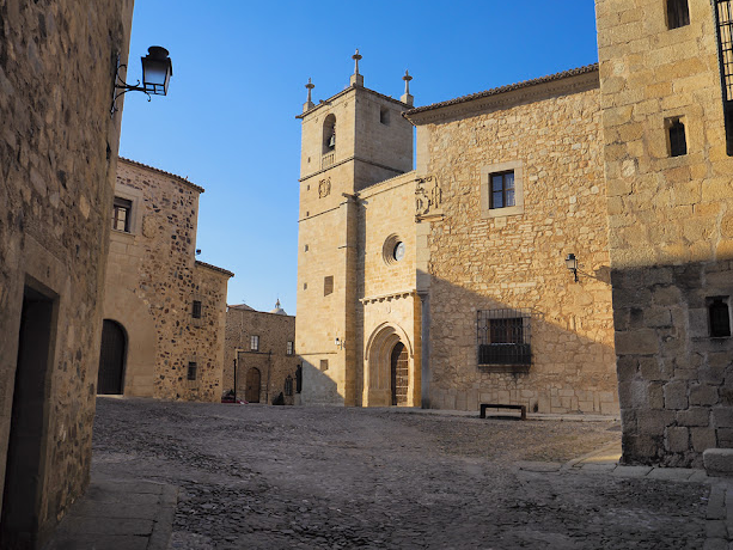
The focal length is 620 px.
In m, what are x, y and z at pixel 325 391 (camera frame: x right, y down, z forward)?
(-1.53, 4.39, 23.55)

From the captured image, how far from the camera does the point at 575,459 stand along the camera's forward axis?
7.83 m

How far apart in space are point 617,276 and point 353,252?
1627 centimetres

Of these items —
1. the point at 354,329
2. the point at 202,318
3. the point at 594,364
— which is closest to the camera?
the point at 594,364

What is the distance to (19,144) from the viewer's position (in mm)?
2823

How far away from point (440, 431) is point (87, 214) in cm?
819

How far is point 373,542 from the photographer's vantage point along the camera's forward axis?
409 centimetres

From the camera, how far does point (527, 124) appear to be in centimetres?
1651

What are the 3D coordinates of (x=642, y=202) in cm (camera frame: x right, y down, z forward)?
(345, -90, 781)

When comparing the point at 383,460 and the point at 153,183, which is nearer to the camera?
the point at 383,460

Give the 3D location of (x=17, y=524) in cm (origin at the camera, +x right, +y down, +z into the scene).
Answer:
(-189, 135, 337)

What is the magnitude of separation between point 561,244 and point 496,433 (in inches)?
256

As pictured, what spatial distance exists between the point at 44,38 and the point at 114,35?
2192 mm

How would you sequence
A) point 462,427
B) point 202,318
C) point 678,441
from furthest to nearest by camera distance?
point 202,318 > point 462,427 > point 678,441

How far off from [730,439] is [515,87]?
11639mm

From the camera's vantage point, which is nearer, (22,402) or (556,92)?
(22,402)

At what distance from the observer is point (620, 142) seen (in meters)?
8.07

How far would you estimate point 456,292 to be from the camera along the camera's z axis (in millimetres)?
17091

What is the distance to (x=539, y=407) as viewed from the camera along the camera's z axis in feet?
50.8

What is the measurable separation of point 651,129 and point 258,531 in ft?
22.0

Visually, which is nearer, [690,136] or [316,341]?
[690,136]

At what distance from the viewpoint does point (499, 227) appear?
54.7 feet

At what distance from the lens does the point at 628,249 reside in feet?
25.6
